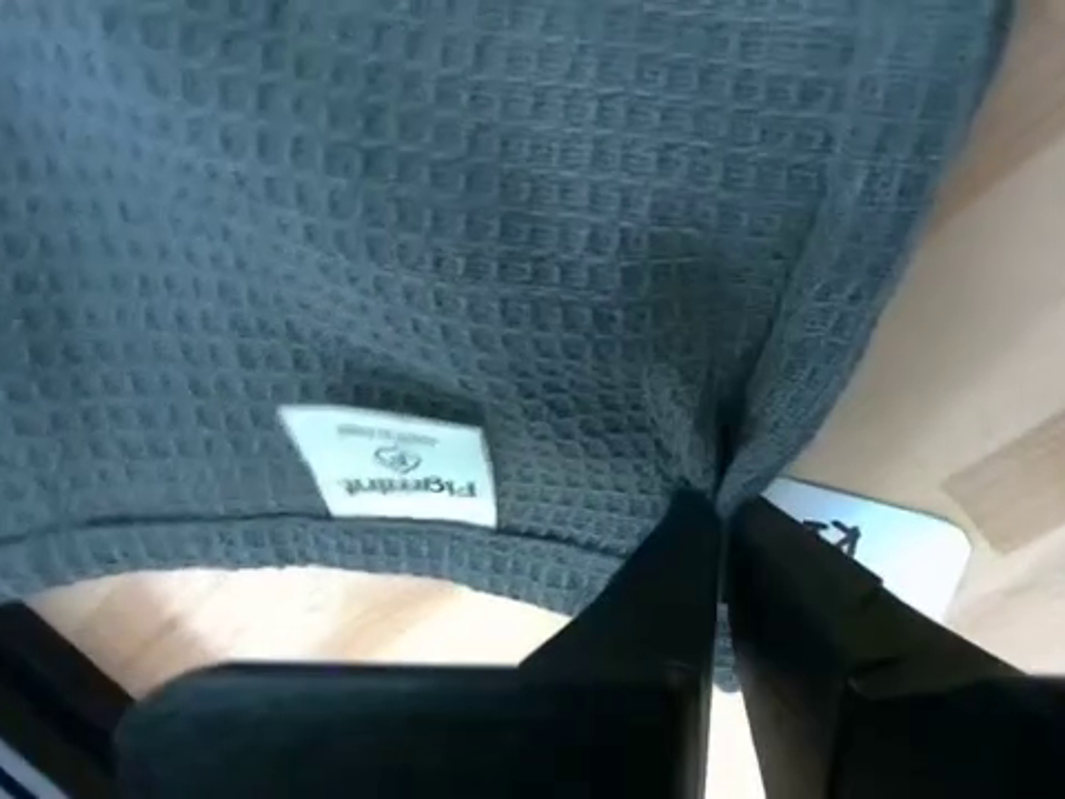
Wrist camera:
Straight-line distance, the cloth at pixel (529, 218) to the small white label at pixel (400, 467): 0.046m.
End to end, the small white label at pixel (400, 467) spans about 0.031m.
